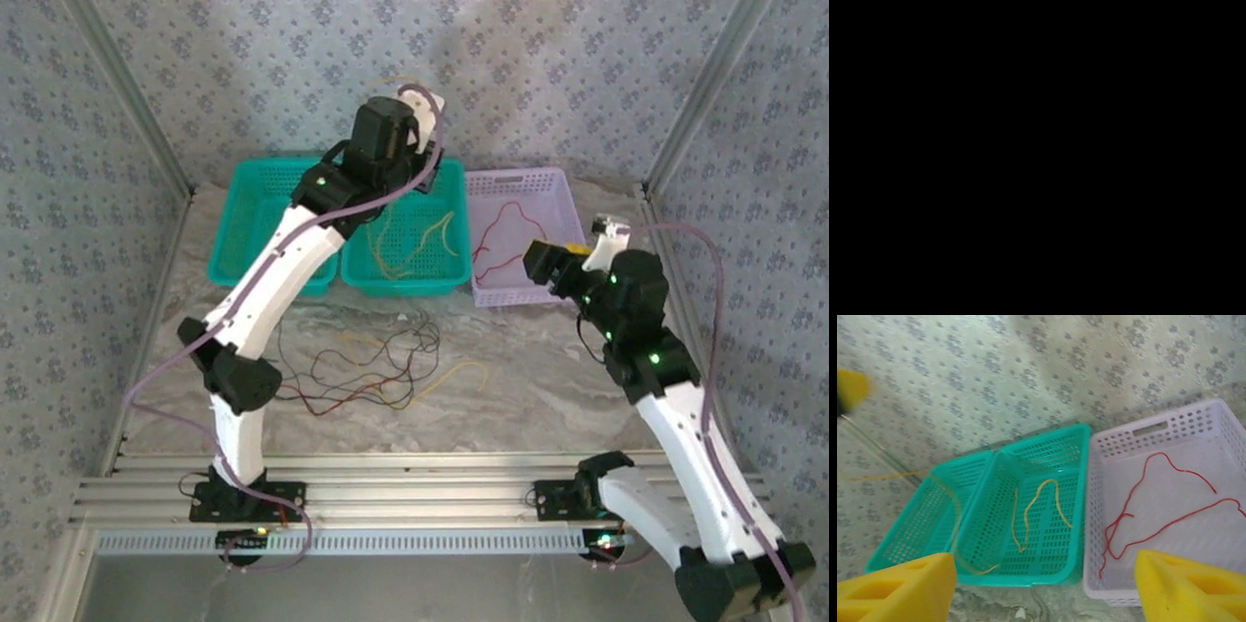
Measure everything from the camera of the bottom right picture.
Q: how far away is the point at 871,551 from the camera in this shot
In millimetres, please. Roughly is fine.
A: 767 millimeters
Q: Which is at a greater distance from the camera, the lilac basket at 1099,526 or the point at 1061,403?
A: the point at 1061,403
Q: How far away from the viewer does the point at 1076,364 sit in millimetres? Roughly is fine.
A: 511 millimeters
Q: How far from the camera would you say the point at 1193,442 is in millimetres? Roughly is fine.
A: 500 millimeters
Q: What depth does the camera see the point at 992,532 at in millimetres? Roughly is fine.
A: 549 millimeters
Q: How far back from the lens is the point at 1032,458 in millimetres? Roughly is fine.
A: 647 millimeters
